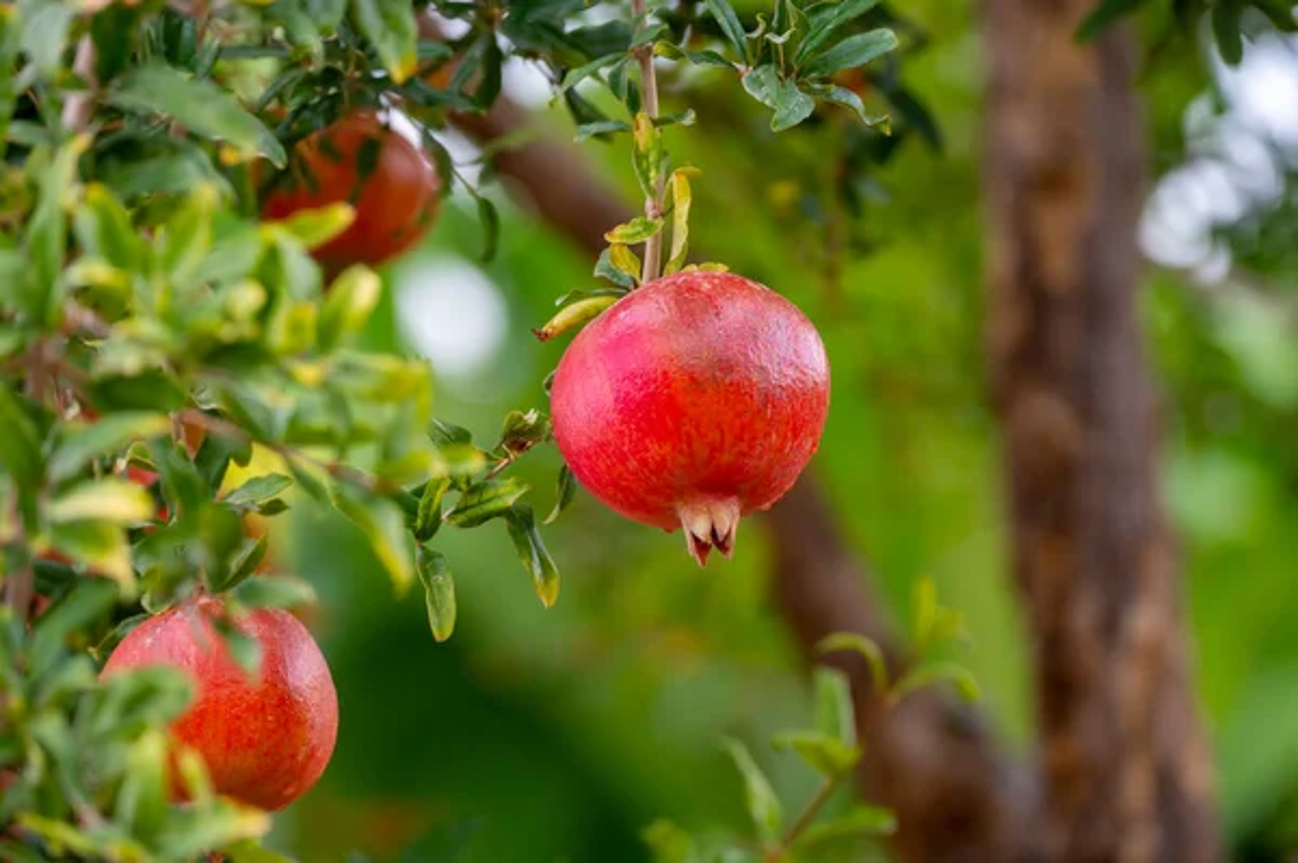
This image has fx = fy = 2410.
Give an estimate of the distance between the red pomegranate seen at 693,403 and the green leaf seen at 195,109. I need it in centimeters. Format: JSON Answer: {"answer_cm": 16.9}
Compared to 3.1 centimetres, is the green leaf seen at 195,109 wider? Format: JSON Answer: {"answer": false}
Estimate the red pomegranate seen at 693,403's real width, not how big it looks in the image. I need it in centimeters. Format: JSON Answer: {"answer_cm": 8.5}
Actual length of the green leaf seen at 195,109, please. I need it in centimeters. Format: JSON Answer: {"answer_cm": 5.0}
